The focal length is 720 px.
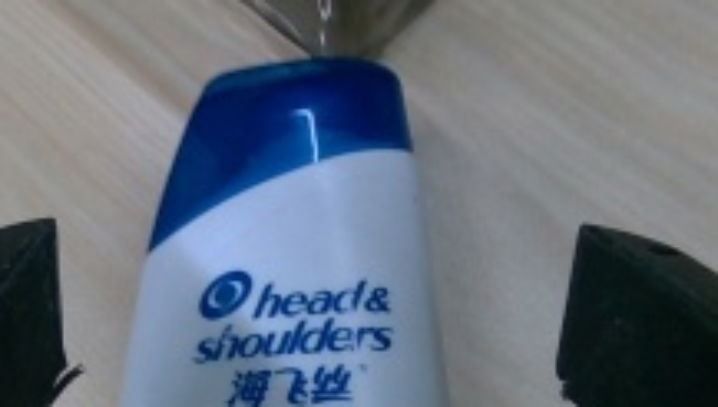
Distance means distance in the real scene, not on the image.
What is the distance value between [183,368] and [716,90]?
5.44 inches

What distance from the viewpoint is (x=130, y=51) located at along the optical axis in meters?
0.177

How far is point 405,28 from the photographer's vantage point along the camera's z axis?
0.601 feet

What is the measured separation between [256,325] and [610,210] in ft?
0.292

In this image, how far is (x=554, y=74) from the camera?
0.592ft

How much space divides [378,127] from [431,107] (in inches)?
1.67

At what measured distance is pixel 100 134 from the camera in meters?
0.167

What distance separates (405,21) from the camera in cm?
17.9

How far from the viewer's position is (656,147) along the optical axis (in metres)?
0.175

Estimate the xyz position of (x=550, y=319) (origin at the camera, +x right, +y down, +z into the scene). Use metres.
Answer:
(0.039, 0.024, 0.158)

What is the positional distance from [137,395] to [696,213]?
124 mm

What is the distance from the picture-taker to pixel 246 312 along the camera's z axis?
0.119m

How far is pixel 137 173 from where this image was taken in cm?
16.4

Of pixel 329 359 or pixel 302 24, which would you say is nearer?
pixel 329 359

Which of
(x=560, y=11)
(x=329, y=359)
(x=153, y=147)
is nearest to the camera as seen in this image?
(x=329, y=359)

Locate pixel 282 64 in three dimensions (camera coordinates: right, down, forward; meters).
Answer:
(-0.015, -0.028, 0.143)

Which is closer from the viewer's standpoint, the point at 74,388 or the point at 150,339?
the point at 150,339

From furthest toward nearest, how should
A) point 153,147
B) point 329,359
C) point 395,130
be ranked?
1. point 153,147
2. point 395,130
3. point 329,359

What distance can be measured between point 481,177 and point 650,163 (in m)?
0.037

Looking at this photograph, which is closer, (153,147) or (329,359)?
(329,359)

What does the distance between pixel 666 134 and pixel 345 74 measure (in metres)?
0.080

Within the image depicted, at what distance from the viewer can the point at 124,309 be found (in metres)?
0.152

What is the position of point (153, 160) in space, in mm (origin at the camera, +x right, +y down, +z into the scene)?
(-49, -10, 166)
